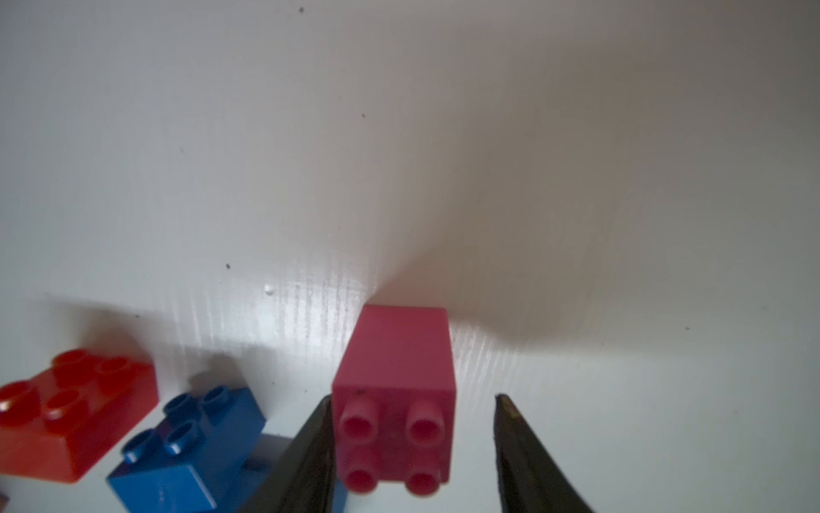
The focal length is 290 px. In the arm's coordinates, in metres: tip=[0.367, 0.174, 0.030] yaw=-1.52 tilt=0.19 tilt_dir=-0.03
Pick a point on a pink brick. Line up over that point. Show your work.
Pink brick: pixel (396, 351)
Going straight down, the gripper lands at: (416, 416)
Offset right in the image ≈ -0.006 m
Offset up in the image ≈ 0.026 m
Image right, in the arm's axes = (cos(yaw), sin(yaw)) = (cos(-1.52), sin(-1.52)) = (0.051, -0.999)
Image up, in the arm's axes = (-sin(yaw), cos(yaw)) = (0.999, 0.051)
Move = offset right · image right + offset up · image up = -0.006 · (0.051, -0.999) + 0.026 · (0.999, 0.051) = (0.026, 0.007) m
Target = tip + move = (0.367, 0.174) + (0.026, 0.007) = (0.393, 0.181) m
Length of the move = √(0.026² + 0.007²) = 0.027 m
Lined up before moving (within 0.02 m)? 0.027 ≥ 0.02, so no
